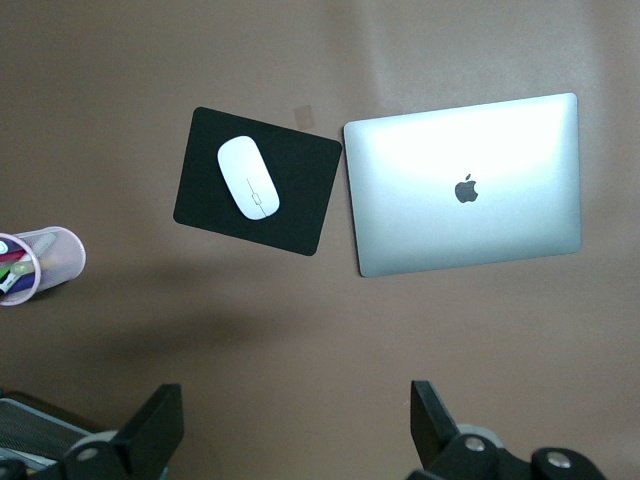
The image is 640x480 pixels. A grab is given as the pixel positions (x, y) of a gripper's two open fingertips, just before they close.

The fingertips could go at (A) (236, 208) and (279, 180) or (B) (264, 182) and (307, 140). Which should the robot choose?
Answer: A

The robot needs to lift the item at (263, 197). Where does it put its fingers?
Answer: [[225, 189], [275, 167]]

